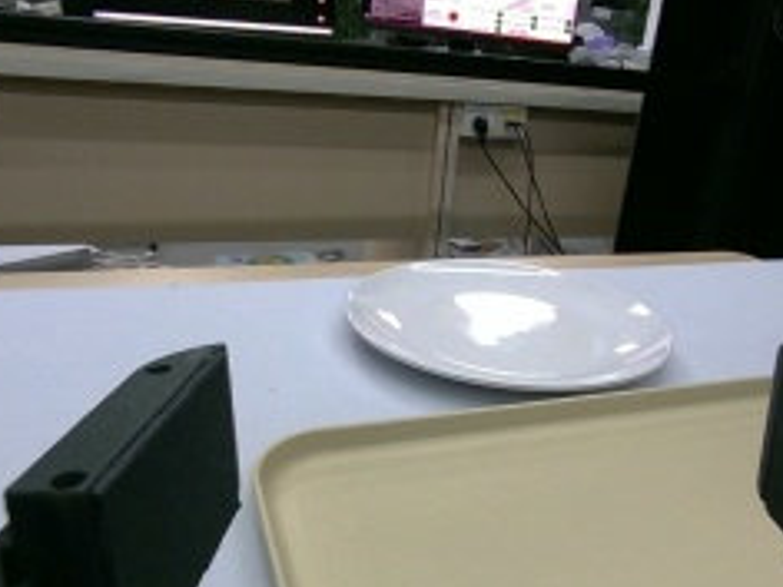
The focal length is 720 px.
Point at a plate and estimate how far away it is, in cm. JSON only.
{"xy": [512, 326], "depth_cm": 46.2}
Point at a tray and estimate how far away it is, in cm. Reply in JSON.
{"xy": [545, 578], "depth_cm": 25.1}
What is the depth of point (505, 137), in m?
1.615
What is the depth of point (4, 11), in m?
1.244
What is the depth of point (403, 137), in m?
1.551
